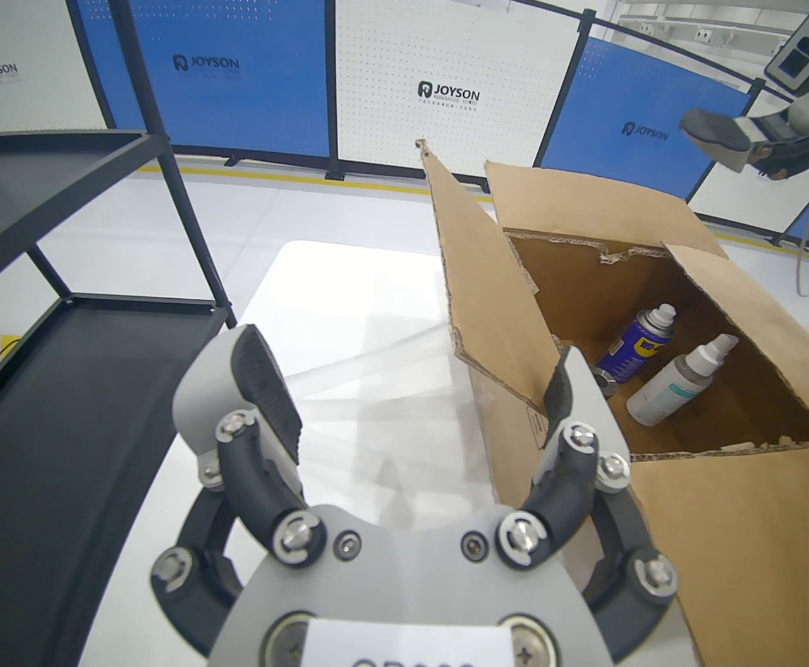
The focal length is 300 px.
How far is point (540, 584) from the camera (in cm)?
5.4
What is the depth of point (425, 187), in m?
2.334
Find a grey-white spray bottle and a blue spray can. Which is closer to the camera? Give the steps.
Grey-white spray bottle: at (679, 379), depth ≈ 29.2 cm
Blue spray can: at (635, 345), depth ≈ 34.2 cm
Depths: 29.2 < 34.2
Closer: grey-white spray bottle
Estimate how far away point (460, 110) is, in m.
2.020
